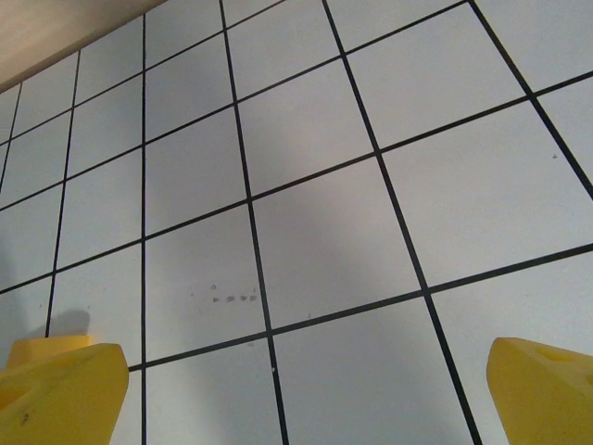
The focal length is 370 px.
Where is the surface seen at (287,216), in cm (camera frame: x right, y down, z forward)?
(-0.6, -0.7, 26.0)

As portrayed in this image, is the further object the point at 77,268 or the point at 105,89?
the point at 105,89

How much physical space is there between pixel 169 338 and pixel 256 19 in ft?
0.987

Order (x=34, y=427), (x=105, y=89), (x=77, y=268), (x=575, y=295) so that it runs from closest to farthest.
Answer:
(x=34, y=427), (x=575, y=295), (x=77, y=268), (x=105, y=89)

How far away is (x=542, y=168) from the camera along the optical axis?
211 millimetres

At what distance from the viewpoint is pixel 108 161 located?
0.358 meters

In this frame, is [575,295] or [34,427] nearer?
[34,427]

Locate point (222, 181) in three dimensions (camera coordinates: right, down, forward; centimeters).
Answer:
(-5.9, -3.6, 29.4)

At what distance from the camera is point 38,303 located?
0.320 m

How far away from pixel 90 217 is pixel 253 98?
0.607ft

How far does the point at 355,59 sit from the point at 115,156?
24.1 cm

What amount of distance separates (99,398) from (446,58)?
28.3 centimetres

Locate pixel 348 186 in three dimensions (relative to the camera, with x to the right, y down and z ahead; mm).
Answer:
(36, -27, 251)

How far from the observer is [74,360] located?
81 mm

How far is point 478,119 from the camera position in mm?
236

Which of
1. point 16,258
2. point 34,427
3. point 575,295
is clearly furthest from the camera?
point 16,258

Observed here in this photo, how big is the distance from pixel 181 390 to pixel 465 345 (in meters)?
0.179

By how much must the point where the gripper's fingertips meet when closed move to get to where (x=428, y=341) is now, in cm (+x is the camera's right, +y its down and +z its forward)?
(7.0, 2.9, 10.6)

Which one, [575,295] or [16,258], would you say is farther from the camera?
[16,258]

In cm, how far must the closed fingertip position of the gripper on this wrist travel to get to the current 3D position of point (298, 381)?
13.6

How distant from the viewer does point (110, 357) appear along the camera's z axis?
0.290 feet

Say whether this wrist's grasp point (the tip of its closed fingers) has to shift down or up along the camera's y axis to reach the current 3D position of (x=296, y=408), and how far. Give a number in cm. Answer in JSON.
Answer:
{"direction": "down", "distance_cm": 7.1}

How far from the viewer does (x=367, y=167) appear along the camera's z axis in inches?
9.92

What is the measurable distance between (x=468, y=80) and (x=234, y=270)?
0.683 ft

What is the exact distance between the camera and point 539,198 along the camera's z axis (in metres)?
0.206

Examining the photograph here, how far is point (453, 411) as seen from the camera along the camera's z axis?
0.604 feet

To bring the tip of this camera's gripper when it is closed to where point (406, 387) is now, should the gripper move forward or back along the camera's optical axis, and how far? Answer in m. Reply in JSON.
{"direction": "forward", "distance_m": 0.103}
